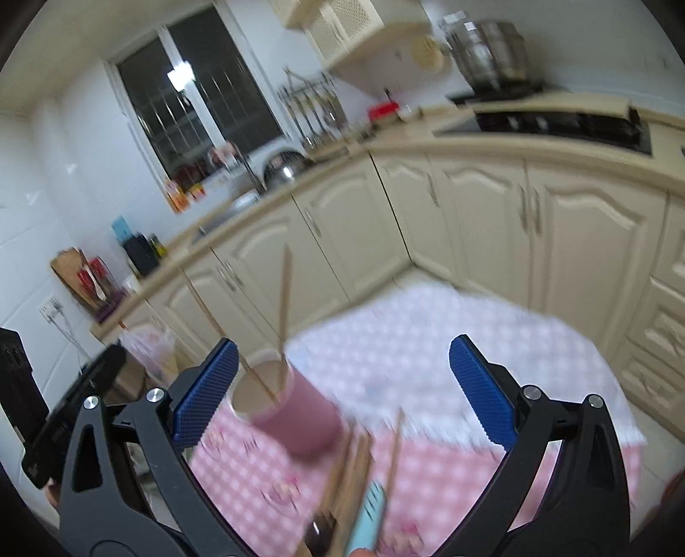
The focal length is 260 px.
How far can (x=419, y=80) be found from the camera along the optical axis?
124.8 cm

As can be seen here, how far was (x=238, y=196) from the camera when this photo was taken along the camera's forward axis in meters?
1.557

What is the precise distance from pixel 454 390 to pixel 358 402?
113 millimetres

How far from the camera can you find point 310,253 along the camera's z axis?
1.256 meters

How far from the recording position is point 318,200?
118.4cm

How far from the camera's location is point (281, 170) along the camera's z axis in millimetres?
1267

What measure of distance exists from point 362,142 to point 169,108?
1.290 metres

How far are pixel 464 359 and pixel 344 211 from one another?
1196mm

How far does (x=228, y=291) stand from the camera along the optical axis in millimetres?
1145

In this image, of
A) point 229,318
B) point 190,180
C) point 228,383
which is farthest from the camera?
point 190,180

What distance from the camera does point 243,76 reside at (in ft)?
4.398

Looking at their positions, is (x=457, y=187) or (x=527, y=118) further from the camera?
(x=457, y=187)

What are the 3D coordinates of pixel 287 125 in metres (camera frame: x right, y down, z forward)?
(-0.378, -0.913, 1.548)

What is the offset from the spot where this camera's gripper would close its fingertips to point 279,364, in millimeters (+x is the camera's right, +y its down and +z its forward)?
(-67, 65, 118)

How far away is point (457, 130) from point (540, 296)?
648mm

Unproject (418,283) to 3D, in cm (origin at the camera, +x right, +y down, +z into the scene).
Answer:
(41.3, 10.9, 144.7)

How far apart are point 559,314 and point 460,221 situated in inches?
20.06

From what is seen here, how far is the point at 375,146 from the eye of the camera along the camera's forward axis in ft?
3.692

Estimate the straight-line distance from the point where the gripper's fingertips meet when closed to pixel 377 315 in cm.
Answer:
27.3

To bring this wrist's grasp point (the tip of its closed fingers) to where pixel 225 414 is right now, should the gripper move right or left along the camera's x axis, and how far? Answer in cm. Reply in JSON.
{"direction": "left", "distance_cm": 19.2}

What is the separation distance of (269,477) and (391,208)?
130.1 cm

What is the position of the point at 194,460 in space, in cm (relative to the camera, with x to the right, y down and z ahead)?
(-23.3, 30.5, 27.5)

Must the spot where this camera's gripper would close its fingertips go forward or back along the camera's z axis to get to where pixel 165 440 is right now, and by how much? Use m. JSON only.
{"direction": "back", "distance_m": 0.085}

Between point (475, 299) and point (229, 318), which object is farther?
point (229, 318)

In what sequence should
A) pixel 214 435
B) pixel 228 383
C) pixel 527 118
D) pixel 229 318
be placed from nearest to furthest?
pixel 228 383 → pixel 214 435 → pixel 527 118 → pixel 229 318

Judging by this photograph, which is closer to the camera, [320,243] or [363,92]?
[320,243]

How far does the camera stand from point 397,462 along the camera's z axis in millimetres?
208
